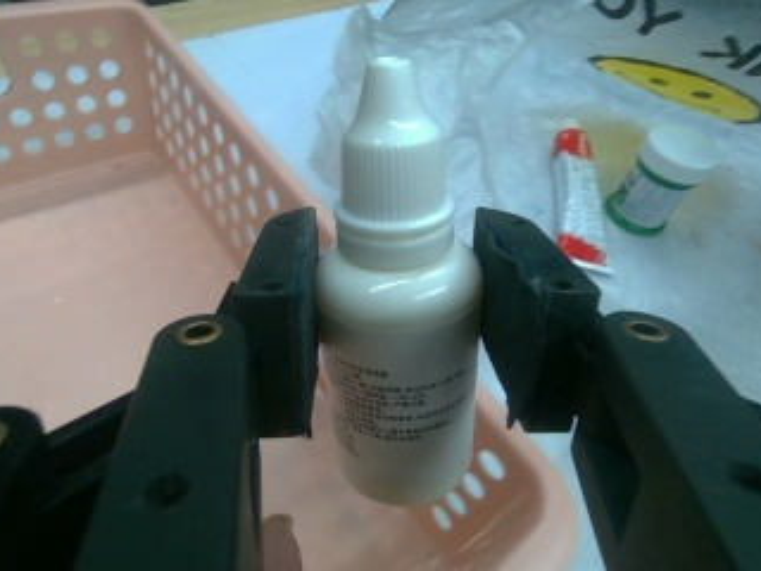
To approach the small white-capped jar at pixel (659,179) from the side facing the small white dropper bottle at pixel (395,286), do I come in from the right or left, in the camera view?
Left

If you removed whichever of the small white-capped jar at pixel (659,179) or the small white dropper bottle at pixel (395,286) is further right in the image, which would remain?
The small white dropper bottle

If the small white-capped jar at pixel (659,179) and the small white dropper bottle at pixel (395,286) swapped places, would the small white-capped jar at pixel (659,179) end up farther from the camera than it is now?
No

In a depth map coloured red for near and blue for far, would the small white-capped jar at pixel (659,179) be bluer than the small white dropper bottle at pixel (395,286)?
Yes

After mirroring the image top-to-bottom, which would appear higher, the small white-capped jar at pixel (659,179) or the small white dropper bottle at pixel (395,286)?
The small white dropper bottle

